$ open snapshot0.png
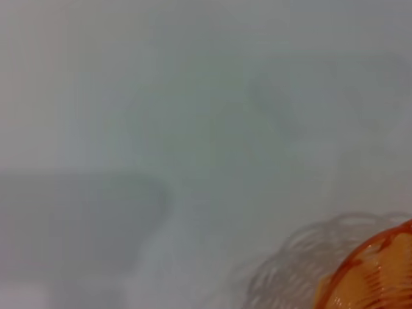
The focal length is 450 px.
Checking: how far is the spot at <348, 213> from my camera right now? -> Approx. 255 mm
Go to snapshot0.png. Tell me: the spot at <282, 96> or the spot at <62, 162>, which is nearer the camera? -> The spot at <62, 162>
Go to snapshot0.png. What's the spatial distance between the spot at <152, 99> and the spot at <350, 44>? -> Approx. 141 mm
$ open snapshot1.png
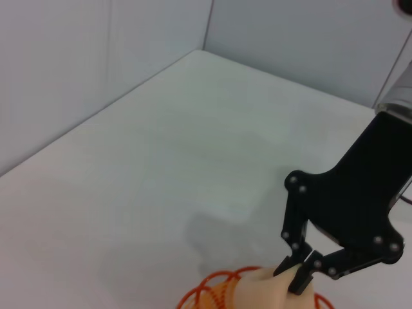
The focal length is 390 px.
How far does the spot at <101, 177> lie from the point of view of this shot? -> Approx. 462 mm
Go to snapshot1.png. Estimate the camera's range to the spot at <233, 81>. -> Approx. 768 mm
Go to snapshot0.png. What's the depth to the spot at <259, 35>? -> Approx. 287 mm
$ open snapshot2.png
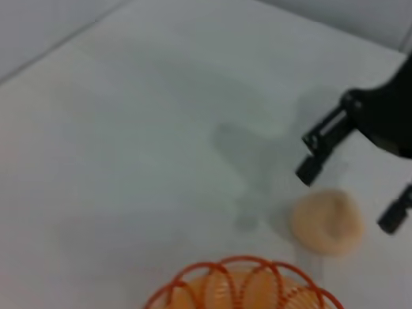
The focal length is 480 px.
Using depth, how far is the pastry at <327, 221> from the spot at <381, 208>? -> Approx. 95 mm
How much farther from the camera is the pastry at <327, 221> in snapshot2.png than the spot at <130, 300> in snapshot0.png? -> 208 mm
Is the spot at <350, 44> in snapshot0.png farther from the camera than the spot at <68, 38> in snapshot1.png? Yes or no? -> No
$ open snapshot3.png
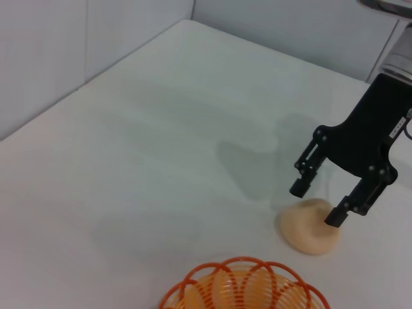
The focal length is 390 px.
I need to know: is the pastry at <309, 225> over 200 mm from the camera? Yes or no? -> Yes
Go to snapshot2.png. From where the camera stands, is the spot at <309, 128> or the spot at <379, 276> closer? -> The spot at <379, 276>
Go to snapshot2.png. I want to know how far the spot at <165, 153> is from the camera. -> Approx. 464 mm
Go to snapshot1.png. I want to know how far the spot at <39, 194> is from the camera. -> Approx. 421 mm
